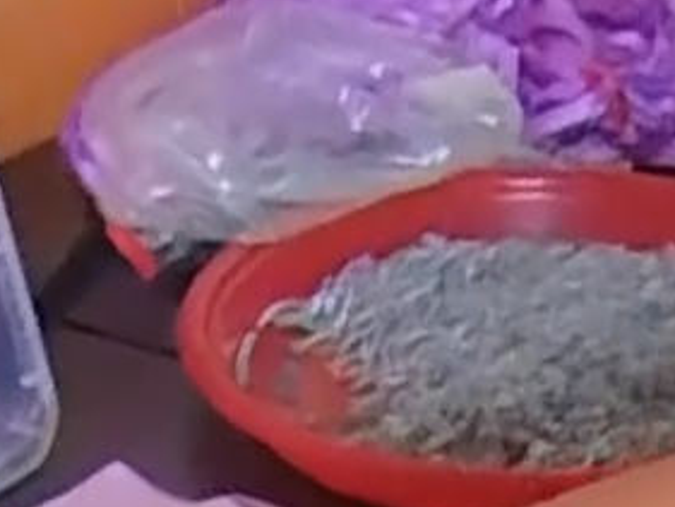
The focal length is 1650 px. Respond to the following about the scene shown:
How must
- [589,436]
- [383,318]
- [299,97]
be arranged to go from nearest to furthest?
[589,436], [383,318], [299,97]

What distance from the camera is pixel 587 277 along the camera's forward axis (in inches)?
23.29

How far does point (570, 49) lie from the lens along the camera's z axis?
0.750 metres

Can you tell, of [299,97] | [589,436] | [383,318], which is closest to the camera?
[589,436]

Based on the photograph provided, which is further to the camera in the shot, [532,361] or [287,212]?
[287,212]

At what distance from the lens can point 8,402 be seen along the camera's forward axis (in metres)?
0.540

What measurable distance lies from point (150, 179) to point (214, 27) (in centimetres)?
9.3

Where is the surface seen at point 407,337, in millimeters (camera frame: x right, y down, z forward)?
(25, 30, 587)

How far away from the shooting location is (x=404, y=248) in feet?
2.124

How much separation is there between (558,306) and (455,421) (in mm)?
71

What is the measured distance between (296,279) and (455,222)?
0.218 feet

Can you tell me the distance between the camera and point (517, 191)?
662 millimetres

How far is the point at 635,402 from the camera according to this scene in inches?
21.09

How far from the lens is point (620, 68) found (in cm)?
74.1

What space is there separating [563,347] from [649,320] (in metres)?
0.037

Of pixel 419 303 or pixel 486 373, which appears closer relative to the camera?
pixel 486 373

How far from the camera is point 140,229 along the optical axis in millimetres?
642

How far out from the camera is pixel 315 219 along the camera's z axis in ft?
2.067

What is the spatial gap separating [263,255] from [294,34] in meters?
0.110

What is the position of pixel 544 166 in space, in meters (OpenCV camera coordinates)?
(0.083, -0.035, 0.671)

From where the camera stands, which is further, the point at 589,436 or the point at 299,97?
the point at 299,97

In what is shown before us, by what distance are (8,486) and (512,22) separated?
0.382m

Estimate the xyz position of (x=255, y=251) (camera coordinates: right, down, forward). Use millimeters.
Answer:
(-31, -1, 625)
